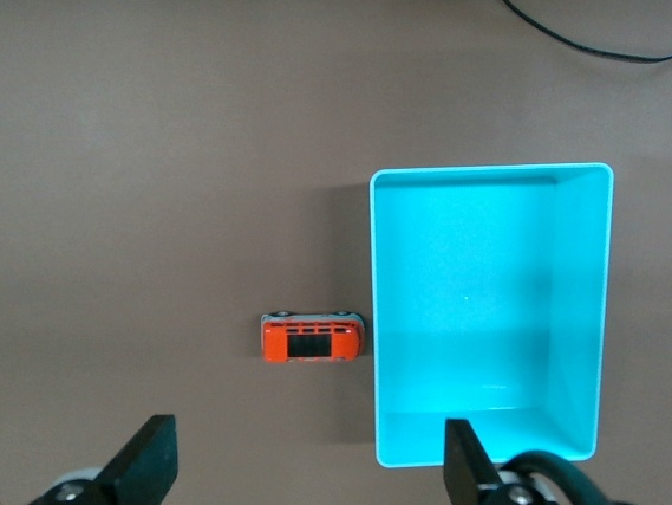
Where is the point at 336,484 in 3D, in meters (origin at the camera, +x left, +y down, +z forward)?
(0.000, 0.311, 0.605)

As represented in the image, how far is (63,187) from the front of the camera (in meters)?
0.56

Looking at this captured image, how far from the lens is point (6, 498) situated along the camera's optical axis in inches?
24.20

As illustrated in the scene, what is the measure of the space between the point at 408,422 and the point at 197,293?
308 mm

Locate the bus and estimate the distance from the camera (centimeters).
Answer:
(311, 337), 52.1 centimeters

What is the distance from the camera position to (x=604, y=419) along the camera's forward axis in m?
0.59

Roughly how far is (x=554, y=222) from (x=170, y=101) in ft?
1.57

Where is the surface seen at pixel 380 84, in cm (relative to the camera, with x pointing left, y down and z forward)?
(-5.2, -19.4, 53.1)

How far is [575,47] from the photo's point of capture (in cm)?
52.2

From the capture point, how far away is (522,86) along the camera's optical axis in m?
0.53

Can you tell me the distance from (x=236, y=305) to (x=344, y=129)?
252mm

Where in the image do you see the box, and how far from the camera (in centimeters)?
(483, 295), 56.4 centimeters

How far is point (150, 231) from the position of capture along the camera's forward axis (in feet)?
1.84

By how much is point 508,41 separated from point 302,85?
24.2 centimetres

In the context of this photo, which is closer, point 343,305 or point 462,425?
point 462,425

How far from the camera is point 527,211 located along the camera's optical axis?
21.60 inches

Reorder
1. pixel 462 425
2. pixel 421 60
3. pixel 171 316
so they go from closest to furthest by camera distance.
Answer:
1. pixel 462 425
2. pixel 421 60
3. pixel 171 316

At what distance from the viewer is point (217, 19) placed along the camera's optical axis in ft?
1.72

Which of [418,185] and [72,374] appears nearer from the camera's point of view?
[418,185]

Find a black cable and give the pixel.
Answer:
[598, 52]
